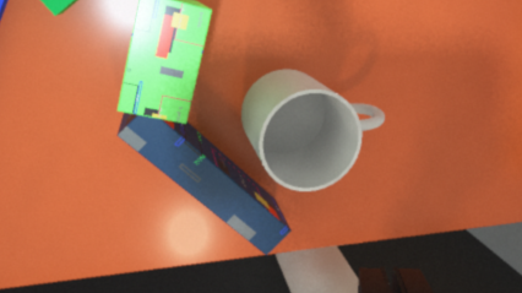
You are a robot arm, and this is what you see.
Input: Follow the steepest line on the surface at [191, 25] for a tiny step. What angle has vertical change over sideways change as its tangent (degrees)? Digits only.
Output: 0
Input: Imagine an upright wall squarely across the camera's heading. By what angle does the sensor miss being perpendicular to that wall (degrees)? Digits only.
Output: 22
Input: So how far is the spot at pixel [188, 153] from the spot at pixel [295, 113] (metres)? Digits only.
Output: 0.127
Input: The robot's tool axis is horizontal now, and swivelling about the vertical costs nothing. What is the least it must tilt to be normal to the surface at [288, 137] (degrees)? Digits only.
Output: 90
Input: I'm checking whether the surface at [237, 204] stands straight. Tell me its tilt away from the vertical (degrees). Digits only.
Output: 90
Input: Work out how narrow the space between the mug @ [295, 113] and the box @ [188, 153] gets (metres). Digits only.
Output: 0.027
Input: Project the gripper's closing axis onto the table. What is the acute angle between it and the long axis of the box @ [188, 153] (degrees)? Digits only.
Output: 47
